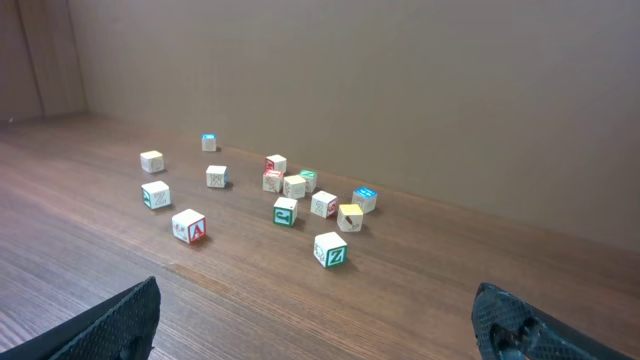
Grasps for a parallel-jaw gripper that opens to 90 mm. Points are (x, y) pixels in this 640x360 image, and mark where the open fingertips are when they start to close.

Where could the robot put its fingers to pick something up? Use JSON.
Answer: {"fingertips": [[311, 244], [345, 269]]}

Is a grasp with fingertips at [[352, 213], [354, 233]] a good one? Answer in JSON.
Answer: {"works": true}

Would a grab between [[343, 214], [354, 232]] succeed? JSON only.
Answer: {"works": true}

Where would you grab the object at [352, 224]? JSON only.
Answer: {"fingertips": [[334, 216], [364, 229]]}

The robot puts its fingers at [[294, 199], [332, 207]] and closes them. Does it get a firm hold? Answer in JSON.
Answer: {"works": false, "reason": "misses"}

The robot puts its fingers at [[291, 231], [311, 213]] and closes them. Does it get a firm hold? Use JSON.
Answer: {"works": false, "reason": "slips"}

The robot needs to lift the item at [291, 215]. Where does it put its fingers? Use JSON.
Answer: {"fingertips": [[267, 209], [308, 217]]}

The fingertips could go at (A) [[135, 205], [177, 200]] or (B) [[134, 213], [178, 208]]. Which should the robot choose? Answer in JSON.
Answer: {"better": "A", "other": "misses"}

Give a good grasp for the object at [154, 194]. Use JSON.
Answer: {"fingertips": [[125, 202], [185, 199]]}

